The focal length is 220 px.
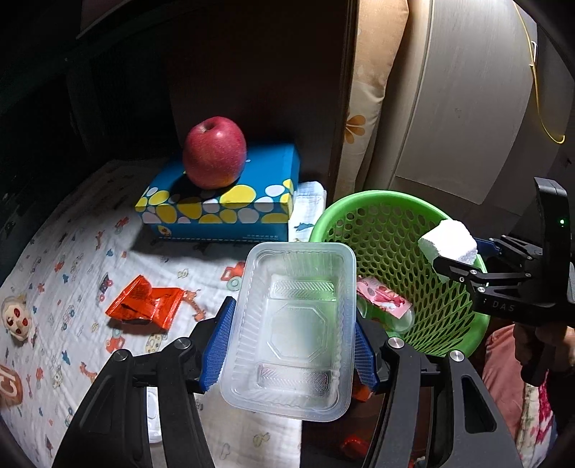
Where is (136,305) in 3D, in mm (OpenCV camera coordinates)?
(-189, 75, 223)

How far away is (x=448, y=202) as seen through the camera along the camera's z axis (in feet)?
1.910

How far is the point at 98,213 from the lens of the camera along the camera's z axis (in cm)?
38.2

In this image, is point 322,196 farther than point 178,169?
Yes

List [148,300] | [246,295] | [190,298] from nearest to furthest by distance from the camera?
[246,295]
[148,300]
[190,298]

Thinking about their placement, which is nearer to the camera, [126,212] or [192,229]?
[192,229]

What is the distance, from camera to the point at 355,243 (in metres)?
0.373

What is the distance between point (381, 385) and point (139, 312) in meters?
0.262

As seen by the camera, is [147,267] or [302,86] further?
[147,267]

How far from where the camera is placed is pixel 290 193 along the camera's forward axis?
0.845ft

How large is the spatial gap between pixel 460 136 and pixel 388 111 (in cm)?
26.5

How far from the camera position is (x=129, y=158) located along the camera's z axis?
0.536 metres

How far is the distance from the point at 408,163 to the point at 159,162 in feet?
2.285

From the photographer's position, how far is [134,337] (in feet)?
0.739

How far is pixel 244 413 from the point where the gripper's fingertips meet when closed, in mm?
153

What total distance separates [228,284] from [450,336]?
0.315m

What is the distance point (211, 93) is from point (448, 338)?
0.517 metres

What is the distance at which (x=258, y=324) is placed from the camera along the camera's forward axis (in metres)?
0.131

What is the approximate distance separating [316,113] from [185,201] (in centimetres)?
23.0

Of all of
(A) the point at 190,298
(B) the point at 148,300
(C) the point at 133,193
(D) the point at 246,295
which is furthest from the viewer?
(C) the point at 133,193

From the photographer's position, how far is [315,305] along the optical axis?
0.137 meters

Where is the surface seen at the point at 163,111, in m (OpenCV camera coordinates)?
(-0.324, -0.349, 0.438)

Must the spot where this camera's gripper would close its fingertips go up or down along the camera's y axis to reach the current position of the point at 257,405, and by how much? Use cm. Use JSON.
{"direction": "down", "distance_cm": 4.6}

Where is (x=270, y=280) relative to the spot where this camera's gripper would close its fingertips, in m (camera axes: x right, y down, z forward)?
(-0.011, -0.011, 0.020)

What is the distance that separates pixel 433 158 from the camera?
19.38 inches

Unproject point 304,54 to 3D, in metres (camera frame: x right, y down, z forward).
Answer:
(0.025, -0.266, 0.225)

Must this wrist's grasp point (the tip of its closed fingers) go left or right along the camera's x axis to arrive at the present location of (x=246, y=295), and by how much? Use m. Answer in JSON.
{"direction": "left", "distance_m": 0.024}
